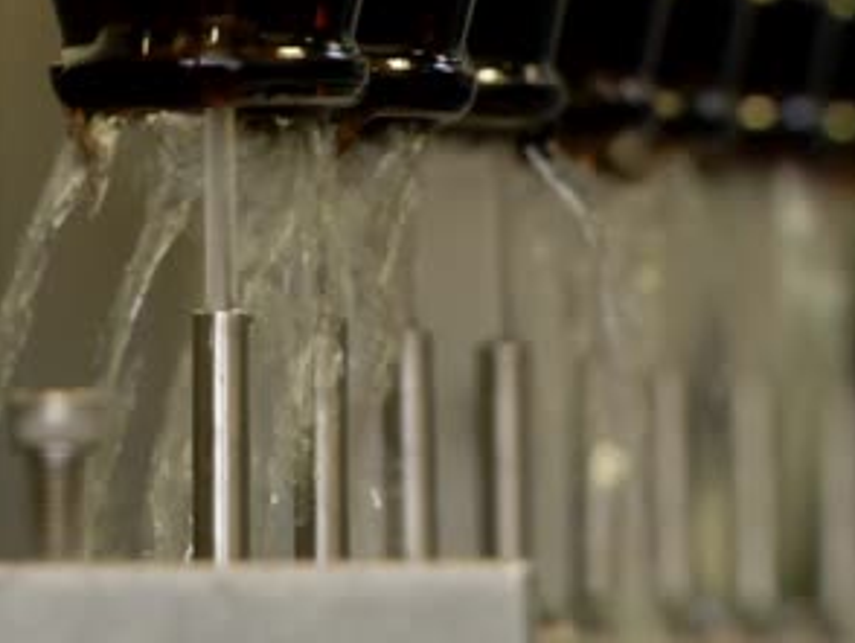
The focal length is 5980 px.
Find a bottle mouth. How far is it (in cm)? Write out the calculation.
Location: (207, 1)
Opposite edges: (53, 1), (359, 1)
Apparent size = 359 − 53 = 306 px
Real size ≈ 2.6 cm
Distance from the camera = focal length × real size / apparent size = 5980 × 2.6 / 306 = 50.8 cm
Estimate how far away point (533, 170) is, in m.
0.605
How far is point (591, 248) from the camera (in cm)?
61.3
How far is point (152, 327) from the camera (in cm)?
53.6
